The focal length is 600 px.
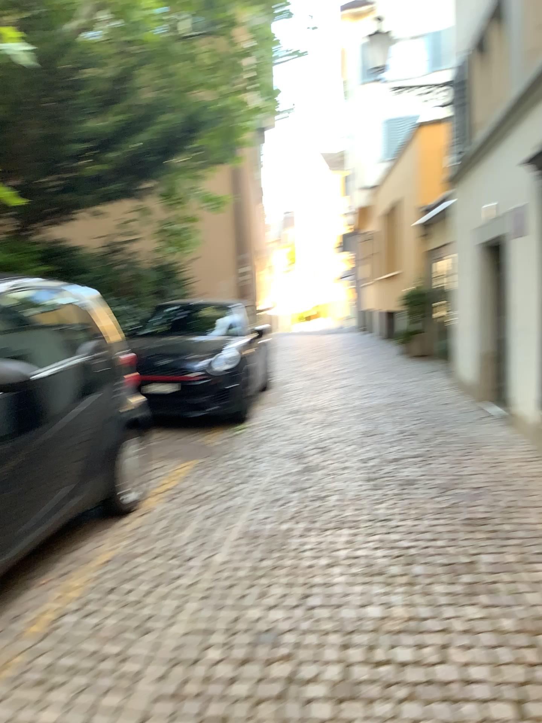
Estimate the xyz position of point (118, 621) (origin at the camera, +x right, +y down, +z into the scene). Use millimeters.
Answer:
(-658, 1164, 2615)

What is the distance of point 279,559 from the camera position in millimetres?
3150

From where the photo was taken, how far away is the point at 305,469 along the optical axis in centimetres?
482

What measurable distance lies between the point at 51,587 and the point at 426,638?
70.2 inches

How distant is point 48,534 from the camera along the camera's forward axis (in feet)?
10.9

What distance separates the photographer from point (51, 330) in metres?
3.63

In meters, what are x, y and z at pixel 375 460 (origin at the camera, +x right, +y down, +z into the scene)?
(0.86, 0.87, 4.92)

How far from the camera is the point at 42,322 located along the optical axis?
143 inches

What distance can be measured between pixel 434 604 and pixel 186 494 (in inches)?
86.3

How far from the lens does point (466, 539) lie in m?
3.23

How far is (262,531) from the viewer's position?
3.56 m

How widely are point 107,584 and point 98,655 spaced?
61 cm

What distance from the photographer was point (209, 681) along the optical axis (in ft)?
7.12

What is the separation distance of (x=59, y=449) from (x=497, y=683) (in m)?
2.24

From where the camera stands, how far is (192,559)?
3.23 m

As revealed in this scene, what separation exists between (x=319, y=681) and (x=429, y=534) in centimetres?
141

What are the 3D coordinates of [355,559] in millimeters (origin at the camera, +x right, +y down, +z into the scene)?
(440, 1053, 3080)
